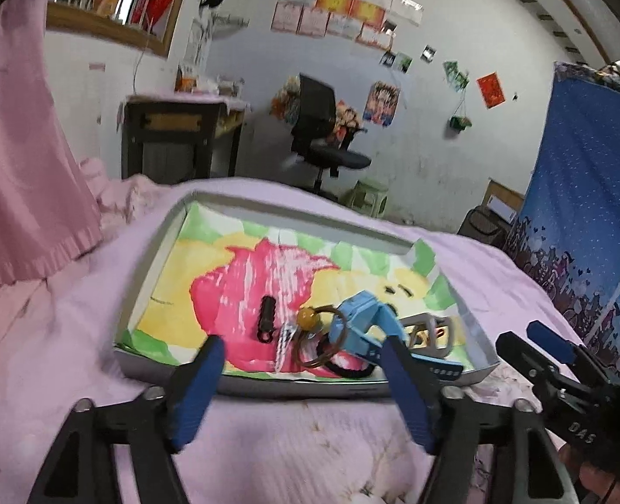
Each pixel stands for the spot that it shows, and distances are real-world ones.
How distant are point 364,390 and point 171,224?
242 mm

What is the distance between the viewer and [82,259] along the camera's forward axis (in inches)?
14.88

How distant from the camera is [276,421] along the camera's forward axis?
0.14 m

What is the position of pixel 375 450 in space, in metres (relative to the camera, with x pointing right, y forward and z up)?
(0.044, 0.137, -0.129)

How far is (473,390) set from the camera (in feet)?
0.71

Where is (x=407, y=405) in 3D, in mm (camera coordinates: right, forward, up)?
(34, 76, -51)

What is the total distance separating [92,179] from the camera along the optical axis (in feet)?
1.64

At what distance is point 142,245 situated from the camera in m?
0.26

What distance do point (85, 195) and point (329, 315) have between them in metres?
0.54

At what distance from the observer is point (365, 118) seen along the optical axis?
197.1cm

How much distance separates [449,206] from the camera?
244.8 centimetres

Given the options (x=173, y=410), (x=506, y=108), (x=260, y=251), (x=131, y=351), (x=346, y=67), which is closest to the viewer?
(x=173, y=410)

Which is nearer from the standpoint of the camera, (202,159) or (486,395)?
(486,395)

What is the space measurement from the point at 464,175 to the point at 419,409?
2808 mm

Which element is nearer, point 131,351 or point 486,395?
point 131,351

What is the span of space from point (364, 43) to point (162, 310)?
231.2 centimetres

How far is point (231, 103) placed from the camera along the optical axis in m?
0.84

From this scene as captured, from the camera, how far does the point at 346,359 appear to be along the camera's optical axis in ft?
0.68

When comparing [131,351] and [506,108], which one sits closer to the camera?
[131,351]

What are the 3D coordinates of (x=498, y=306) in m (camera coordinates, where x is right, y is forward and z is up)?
(0.339, 0.390, -0.092)

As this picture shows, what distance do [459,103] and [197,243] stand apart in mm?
2614

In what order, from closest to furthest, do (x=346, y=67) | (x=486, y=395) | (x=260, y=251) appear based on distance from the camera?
(x=486, y=395) → (x=260, y=251) → (x=346, y=67)

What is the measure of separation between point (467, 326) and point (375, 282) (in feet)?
0.44
